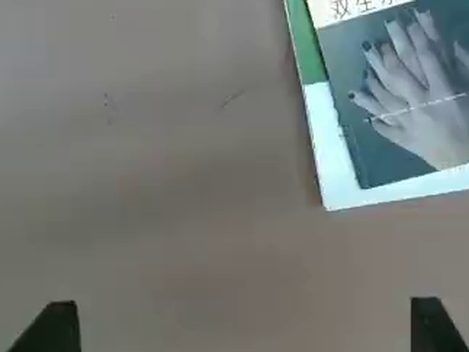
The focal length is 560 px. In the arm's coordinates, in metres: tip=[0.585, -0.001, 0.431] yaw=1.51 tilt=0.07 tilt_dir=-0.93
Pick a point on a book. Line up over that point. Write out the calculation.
Book: at (405, 15)
Where the gripper would land: (295, 91)
Gap right in the image ≈ 0.101 m
Gap up in the image ≈ 0.076 m
Image right, in the arm's axes = (cos(yaw), sin(yaw)) = (cos(1.51), sin(1.51)) = (0.061, 0.998)
Image up, in the arm's axes = (-sin(yaw), cos(yaw)) = (-0.998, 0.061)
Move = gap right × image right + gap up × image up = 0.101 × (0.061, 0.998) + 0.076 × (-0.998, 0.061) = (-0.070, 0.105) m
Target = tip + move = (0.585, -0.001) + (-0.070, 0.105) = (0.515, 0.104) m
Length of the move = √((-0.070)² + 0.105²) = 0.126 m
Lined up before moving (within 0.02 m)? 0.126 ≥ 0.02, so no
